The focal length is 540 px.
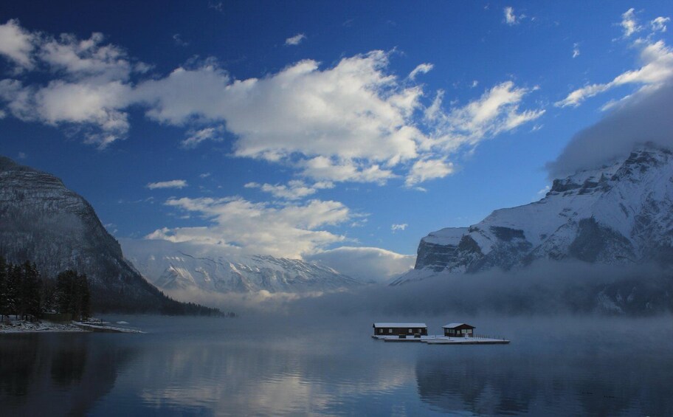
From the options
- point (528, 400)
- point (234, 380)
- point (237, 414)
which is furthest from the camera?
point (234, 380)

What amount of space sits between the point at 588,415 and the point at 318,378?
3548 centimetres

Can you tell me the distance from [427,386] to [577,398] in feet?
58.3

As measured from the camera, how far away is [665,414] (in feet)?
177

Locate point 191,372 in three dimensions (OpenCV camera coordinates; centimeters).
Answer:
(-2112, 2386, 7869)

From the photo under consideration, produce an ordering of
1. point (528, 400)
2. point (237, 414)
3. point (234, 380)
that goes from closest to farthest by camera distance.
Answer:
point (237, 414) < point (528, 400) < point (234, 380)

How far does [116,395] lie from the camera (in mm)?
56938

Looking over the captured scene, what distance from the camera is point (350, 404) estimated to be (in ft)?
186

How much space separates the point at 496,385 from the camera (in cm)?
7138

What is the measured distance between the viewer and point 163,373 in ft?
249

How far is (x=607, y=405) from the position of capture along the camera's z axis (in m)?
58.1

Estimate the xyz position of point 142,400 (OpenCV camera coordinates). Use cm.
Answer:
(-1976, 1950, 5491)

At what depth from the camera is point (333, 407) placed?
5481 centimetres

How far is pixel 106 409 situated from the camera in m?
49.2

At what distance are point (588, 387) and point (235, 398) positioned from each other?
149ft

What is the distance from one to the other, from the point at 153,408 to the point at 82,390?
41.5 feet

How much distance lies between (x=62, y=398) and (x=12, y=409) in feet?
21.7

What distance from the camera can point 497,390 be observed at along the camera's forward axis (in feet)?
220

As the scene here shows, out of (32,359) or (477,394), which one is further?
(32,359)

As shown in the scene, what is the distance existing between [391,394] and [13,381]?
42.8 metres

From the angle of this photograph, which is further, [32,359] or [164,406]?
[32,359]

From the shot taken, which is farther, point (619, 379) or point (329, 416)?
point (619, 379)

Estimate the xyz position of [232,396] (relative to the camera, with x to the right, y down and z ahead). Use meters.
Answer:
(-11.37, 20.63, 59.22)
